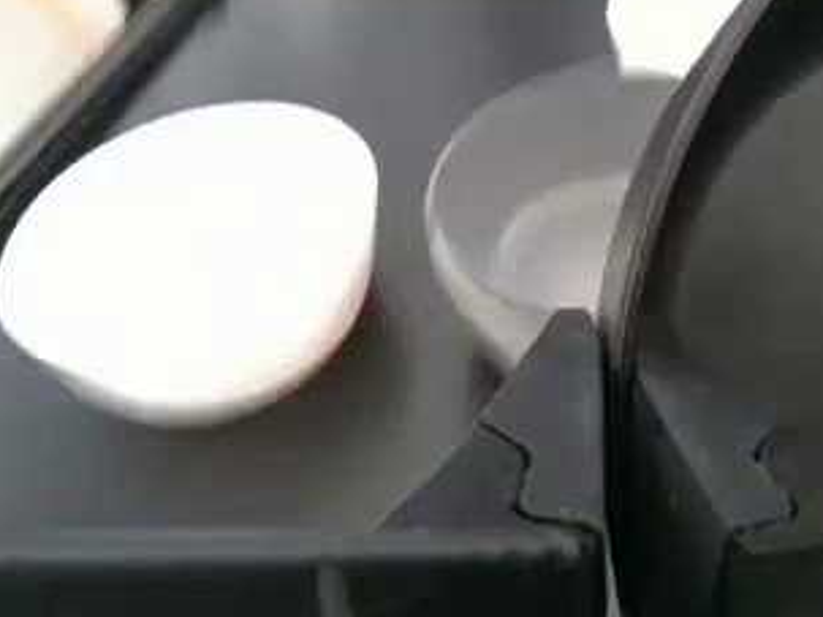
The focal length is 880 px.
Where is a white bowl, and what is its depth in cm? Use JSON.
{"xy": [186, 254], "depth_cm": 44.1}
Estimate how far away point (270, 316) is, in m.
0.342
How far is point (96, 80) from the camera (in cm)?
57.7
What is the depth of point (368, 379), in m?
0.385
